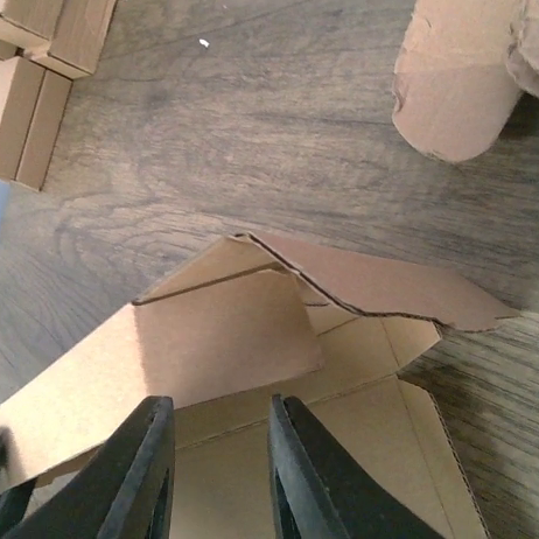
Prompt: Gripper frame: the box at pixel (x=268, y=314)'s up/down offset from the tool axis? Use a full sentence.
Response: To line the gripper up with the box at pixel (x=268, y=314) in its own frame, it must move 1.6 cm up.

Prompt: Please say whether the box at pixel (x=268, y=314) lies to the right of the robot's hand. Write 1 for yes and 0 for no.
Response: 1

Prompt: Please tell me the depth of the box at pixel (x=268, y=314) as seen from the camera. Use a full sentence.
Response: The box at pixel (x=268, y=314) has a depth from the camera of 10.4 cm.

